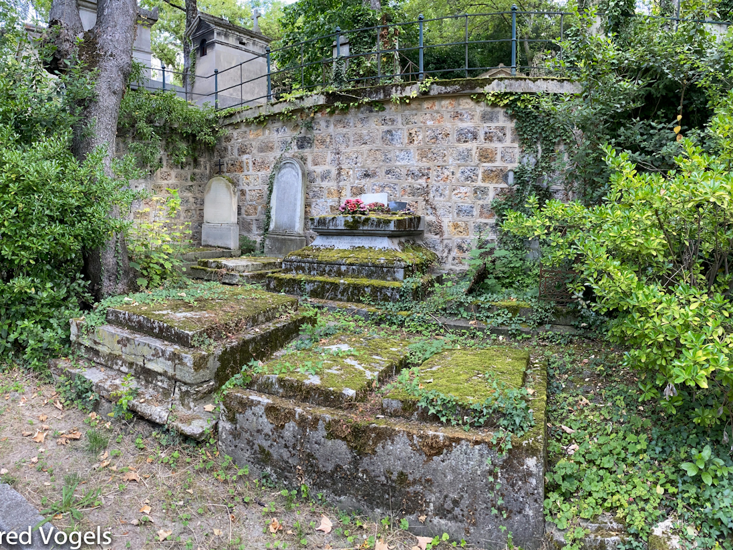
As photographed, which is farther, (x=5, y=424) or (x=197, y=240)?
(x=197, y=240)

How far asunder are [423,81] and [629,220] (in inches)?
203

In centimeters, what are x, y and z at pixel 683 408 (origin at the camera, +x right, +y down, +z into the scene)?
(173, 73, 261)

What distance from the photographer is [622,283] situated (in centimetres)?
252

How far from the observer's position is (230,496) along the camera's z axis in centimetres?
267

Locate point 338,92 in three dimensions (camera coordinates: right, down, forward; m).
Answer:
(-0.47, -3.04, 7.92)

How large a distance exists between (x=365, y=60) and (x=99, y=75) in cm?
462

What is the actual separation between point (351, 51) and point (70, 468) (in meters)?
8.60

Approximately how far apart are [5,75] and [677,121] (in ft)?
21.3

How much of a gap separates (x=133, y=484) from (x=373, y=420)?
1.51 meters

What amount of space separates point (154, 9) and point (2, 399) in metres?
12.3

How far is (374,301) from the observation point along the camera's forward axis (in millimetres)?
5126

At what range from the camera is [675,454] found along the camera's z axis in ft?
7.99

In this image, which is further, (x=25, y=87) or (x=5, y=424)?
(x=25, y=87)

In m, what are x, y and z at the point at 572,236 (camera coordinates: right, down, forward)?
(1.45, -0.27, 3.36)

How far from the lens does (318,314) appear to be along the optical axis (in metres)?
4.73

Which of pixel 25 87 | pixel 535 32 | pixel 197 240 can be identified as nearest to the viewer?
pixel 25 87

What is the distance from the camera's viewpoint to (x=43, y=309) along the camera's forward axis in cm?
424

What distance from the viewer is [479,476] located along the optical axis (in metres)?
2.25

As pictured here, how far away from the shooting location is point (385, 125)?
760 centimetres

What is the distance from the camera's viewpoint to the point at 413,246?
21.4ft

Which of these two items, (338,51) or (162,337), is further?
(338,51)

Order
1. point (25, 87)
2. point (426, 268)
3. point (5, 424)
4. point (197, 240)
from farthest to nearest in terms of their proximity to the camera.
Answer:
point (197, 240) > point (426, 268) > point (25, 87) > point (5, 424)
